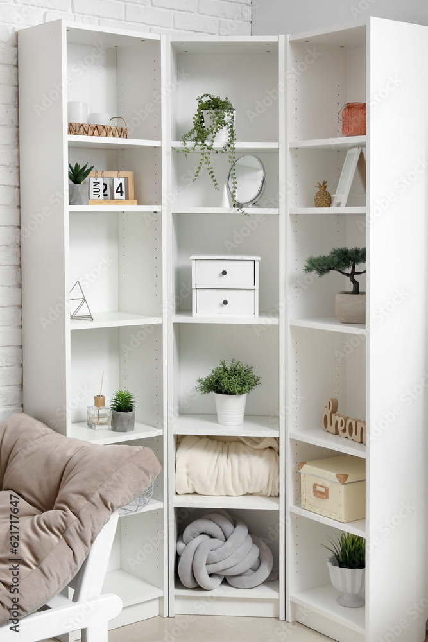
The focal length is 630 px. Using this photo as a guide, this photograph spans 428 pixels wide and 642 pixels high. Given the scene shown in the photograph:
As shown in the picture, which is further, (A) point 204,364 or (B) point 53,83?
(A) point 204,364

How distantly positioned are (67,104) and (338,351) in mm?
1367

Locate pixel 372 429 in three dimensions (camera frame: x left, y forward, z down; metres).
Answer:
(-0.52, 2.08, 0.36)

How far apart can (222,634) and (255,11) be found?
8.32 feet

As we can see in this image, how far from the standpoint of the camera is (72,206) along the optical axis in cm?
214

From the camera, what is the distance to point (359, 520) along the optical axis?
221cm

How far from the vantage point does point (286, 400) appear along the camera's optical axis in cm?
235

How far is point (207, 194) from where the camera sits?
2578 mm

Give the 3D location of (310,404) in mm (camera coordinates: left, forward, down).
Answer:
(-372, 2422, 319)

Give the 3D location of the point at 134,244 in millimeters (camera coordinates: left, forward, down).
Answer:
(311, 2471, -300)

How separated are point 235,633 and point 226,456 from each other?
0.62m

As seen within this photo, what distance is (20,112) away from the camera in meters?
2.27

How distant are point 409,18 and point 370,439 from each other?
1.46 meters

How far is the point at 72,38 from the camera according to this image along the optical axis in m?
2.29

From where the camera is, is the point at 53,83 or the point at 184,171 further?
the point at 184,171

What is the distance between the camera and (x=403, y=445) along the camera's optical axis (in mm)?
2141

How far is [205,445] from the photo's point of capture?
8.16 feet

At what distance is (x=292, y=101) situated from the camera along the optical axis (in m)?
2.29

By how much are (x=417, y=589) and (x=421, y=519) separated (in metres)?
0.25

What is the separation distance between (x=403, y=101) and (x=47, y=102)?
1195mm

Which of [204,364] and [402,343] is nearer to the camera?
[402,343]
